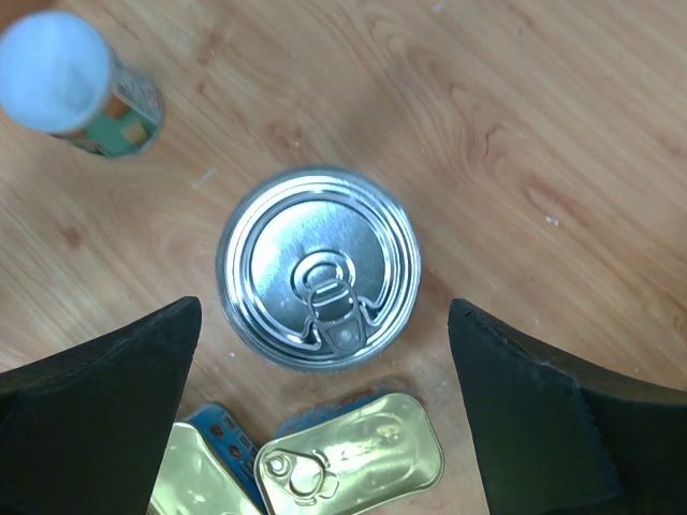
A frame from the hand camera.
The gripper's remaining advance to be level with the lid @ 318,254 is 31 millimeters.
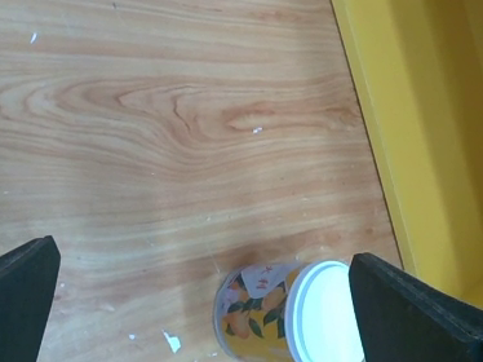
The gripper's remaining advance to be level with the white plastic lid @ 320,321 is 42 millimeters.
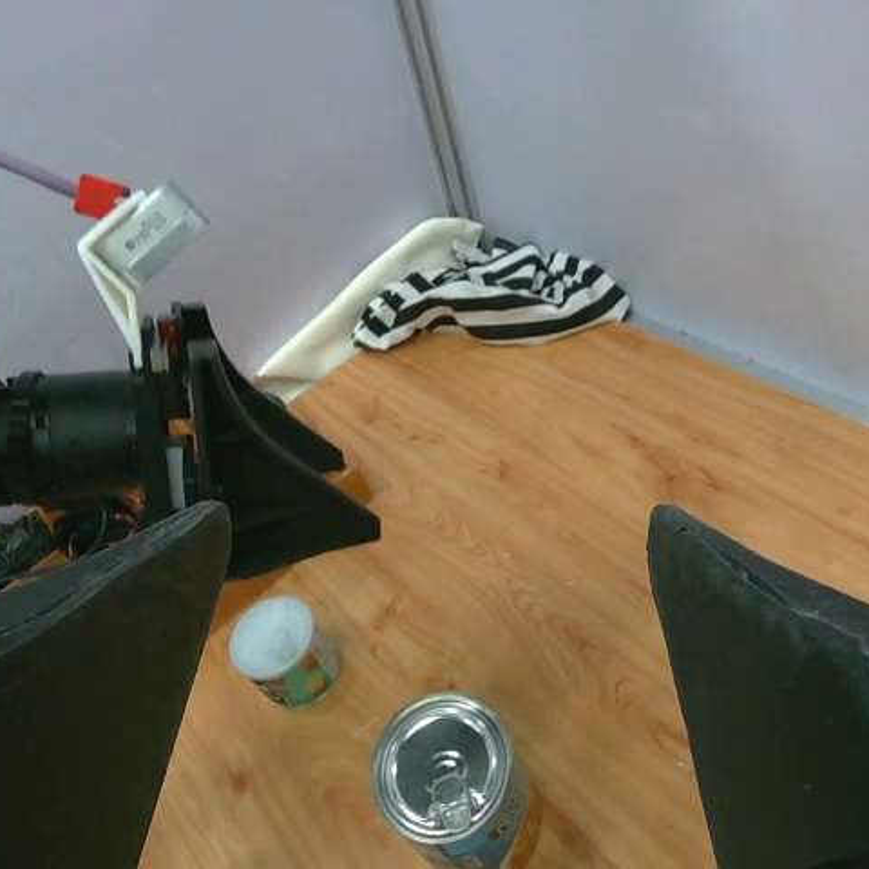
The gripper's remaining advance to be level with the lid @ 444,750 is 43 millimeters.
